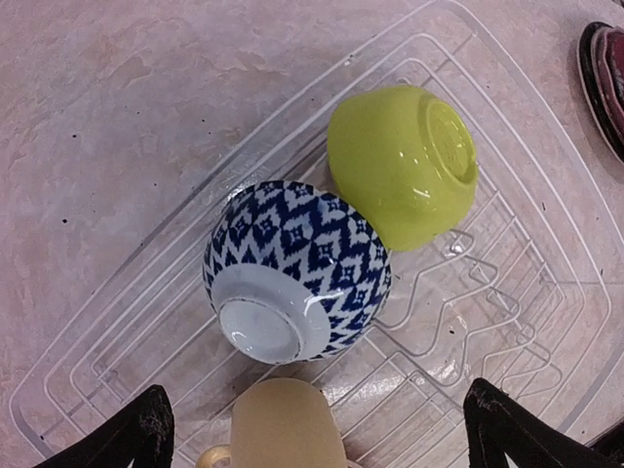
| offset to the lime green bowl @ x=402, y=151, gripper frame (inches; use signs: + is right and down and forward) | [+1.8, -2.0, +4.3] |
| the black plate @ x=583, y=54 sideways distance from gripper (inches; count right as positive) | +12.4 |
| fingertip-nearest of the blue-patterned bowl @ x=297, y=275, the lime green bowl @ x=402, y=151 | blue-patterned bowl |
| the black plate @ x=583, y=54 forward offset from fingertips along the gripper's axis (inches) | 10.8 |
